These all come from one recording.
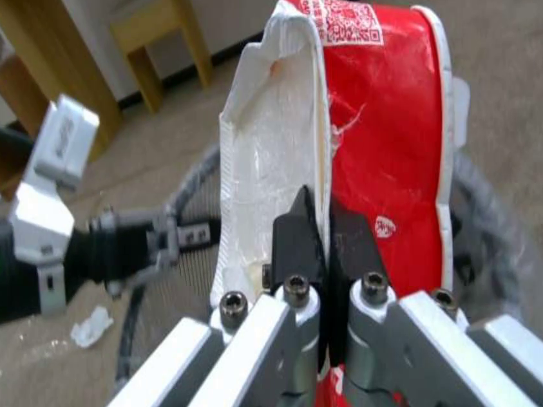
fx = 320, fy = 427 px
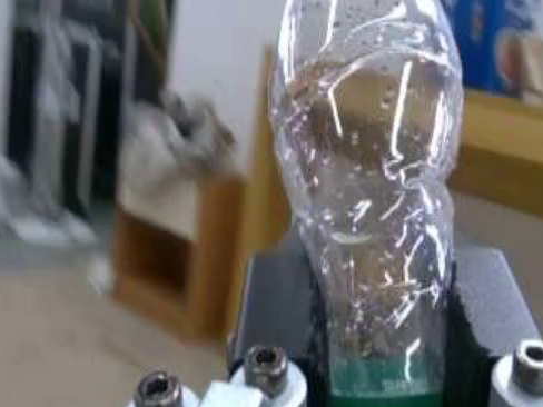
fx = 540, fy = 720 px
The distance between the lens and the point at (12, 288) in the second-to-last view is 18 cm.
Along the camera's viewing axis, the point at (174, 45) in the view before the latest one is 183 cm out.
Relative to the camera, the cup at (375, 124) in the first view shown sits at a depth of 15 cm.
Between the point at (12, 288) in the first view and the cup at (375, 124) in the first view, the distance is 21 cm.
